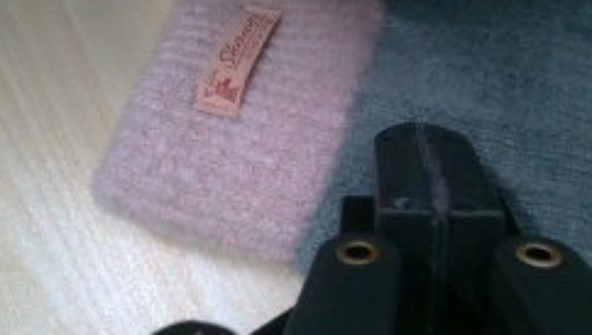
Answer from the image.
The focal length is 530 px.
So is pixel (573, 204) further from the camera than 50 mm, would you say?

Yep

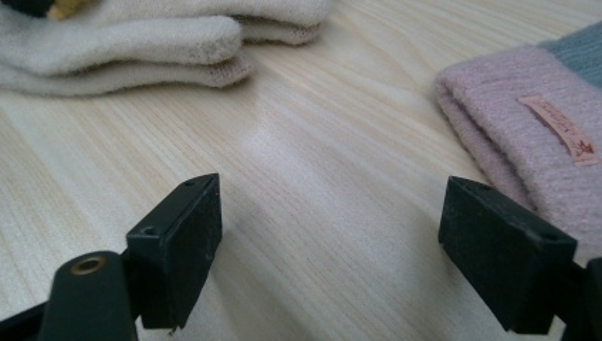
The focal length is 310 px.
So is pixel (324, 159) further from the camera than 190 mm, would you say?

Nope

